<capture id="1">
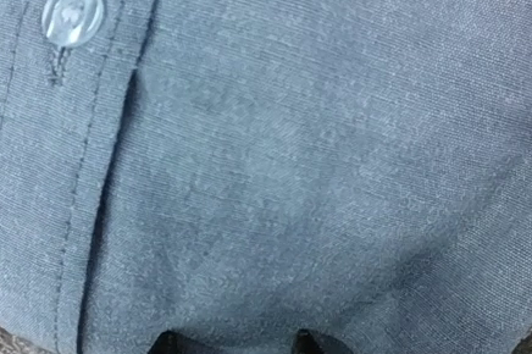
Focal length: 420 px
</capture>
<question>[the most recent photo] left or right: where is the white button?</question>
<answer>left</answer>
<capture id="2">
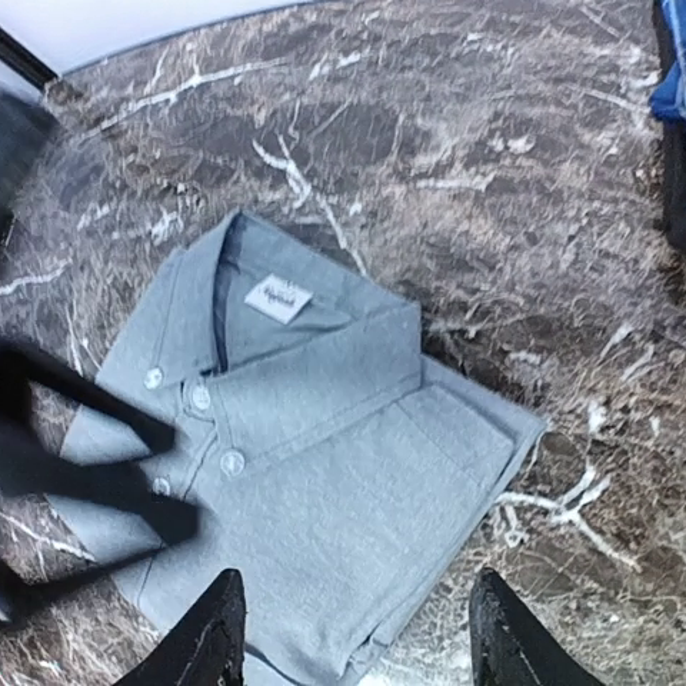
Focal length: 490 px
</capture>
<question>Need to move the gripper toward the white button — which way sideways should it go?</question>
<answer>left</answer>
